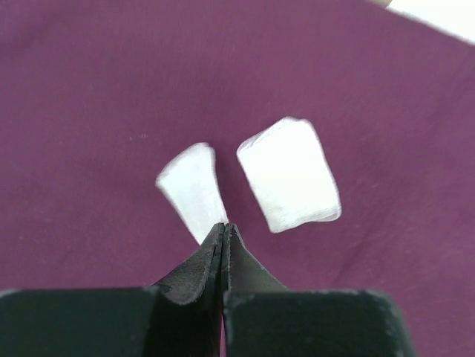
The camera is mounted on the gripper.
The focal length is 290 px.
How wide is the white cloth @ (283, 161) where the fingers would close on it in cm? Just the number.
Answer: 4.9
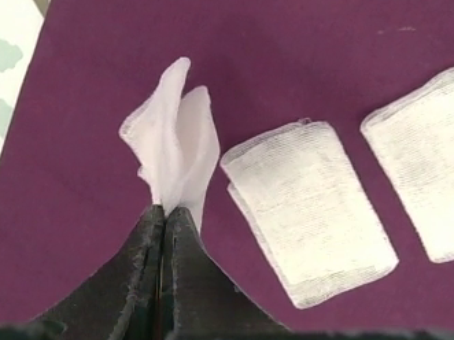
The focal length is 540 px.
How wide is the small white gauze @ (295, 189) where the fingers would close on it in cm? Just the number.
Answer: 4.9
